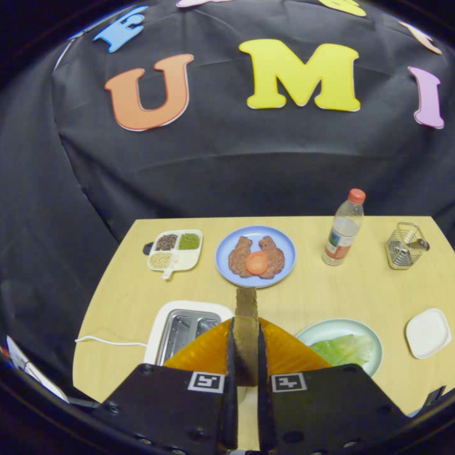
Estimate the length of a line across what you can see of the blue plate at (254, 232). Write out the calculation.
Real span ≈ 20.5 cm
Edge pixels: (215, 256), (295, 256)
Span in the image = 295 − 215 = 80 px
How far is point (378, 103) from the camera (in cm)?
42.3
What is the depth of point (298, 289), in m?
0.45
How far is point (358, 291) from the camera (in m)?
0.43
